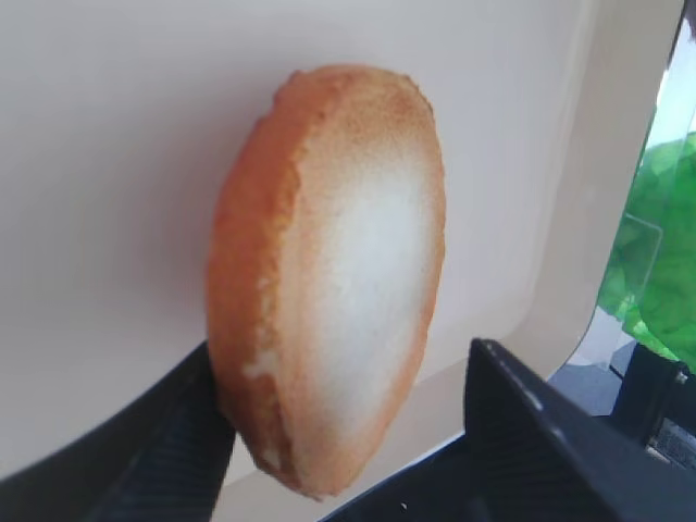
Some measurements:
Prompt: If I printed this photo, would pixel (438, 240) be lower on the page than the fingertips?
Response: No

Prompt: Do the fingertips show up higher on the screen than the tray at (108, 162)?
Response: No

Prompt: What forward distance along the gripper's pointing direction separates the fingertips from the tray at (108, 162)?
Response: 1.2cm

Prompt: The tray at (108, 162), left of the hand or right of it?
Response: Left

